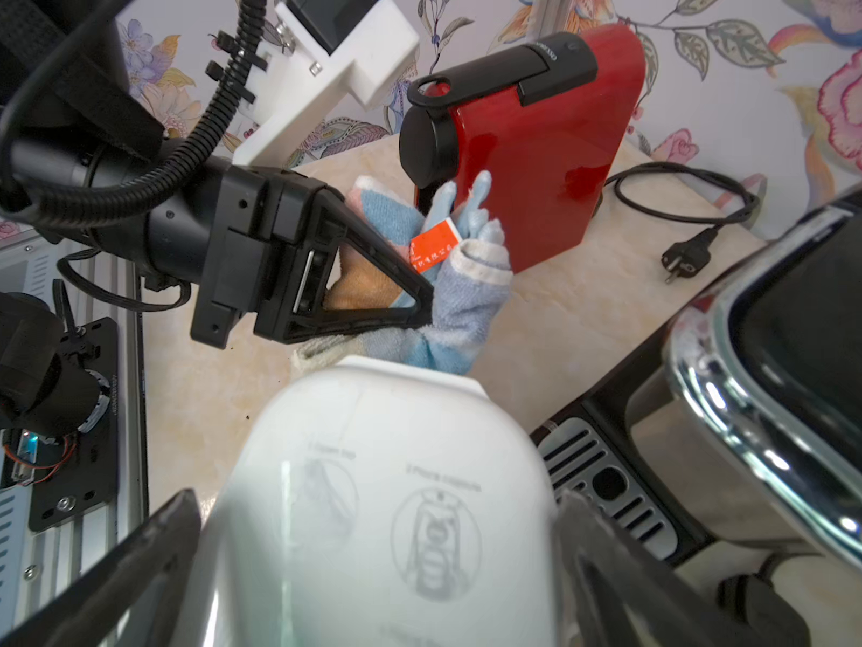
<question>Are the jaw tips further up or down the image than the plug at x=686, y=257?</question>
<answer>down</answer>
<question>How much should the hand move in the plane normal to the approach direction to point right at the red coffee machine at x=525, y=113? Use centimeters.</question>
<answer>right 10.8 cm, up 9.0 cm</answer>
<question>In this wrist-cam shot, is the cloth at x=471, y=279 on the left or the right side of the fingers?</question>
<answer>right</answer>
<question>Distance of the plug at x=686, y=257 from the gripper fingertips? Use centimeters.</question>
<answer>45.0 cm</answer>
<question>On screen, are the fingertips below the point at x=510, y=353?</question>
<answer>yes</answer>
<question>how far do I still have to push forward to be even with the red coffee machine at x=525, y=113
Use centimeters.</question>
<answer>24.5 cm</answer>
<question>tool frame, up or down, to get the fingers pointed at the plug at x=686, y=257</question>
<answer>down</answer>
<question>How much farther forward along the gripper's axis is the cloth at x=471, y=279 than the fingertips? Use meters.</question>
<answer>0.082 m</answer>
